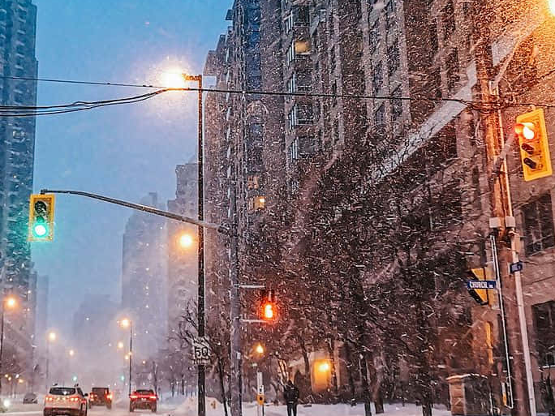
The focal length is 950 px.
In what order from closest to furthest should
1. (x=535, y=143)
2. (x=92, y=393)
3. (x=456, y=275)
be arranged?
(x=535, y=143) < (x=456, y=275) < (x=92, y=393)

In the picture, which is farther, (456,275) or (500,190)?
(456,275)

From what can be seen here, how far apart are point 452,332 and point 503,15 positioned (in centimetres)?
1496

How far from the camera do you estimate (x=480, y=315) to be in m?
44.8

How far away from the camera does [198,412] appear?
3829 cm

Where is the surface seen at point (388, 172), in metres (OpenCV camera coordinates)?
(4.06, -1.37, 35.90)

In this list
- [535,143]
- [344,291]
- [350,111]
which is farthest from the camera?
[350,111]

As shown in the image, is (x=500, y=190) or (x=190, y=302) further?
(x=190, y=302)

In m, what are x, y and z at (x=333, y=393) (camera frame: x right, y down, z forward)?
(3.43, 11.77, 63.28)

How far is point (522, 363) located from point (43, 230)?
11.2 m

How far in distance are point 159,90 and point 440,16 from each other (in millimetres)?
27460

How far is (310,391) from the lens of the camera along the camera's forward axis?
2724 inches

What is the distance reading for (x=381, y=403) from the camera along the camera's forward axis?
4093 cm

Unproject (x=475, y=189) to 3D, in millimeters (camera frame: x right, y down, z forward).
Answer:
(8080, -838, 40248)

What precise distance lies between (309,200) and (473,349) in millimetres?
11532

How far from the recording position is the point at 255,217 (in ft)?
250

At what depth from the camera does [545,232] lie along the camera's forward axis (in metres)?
39.3

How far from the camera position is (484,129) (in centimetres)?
2174

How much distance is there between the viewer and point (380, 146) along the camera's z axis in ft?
126

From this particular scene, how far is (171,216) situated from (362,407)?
1231 inches

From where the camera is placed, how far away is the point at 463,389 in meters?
37.4

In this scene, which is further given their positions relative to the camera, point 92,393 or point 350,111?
point 92,393

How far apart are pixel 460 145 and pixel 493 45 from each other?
564cm
